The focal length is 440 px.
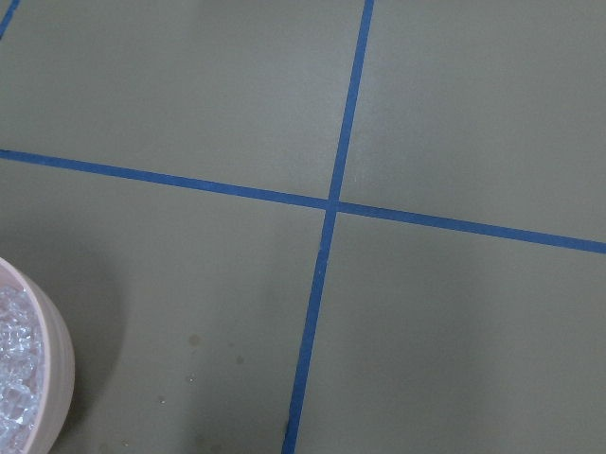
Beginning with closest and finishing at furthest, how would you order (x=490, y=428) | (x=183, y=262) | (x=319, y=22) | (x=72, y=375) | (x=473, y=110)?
(x=72, y=375)
(x=490, y=428)
(x=183, y=262)
(x=473, y=110)
(x=319, y=22)

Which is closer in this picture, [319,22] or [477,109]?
[477,109]

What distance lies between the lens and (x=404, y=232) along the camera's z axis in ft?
1.307

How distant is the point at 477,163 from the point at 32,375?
0.420 meters

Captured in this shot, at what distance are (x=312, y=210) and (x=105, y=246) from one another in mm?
194

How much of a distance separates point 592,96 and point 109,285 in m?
0.500

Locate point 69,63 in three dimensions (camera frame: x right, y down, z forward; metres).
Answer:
(-0.253, -0.175, 0.472)

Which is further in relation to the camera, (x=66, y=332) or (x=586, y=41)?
(x=586, y=41)

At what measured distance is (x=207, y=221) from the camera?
0.408 metres

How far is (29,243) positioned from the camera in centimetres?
40.8

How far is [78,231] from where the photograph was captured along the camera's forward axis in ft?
1.345

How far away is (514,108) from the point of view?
43.5 centimetres

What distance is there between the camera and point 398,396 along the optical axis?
0.355 metres

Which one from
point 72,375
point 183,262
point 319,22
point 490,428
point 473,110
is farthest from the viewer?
point 319,22

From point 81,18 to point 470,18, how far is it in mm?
429

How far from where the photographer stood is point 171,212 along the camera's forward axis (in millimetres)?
413

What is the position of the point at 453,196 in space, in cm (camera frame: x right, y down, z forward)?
(13.9, -2.7, 40.7)

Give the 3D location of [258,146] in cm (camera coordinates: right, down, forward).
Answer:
(-4.5, -7.8, 43.1)

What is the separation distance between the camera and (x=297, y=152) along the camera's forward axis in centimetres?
42.8

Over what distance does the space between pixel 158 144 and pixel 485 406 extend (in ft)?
1.239

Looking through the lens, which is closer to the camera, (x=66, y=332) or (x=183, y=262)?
(x=66, y=332)

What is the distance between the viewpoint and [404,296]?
38.0 cm

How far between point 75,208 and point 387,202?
29.6 centimetres
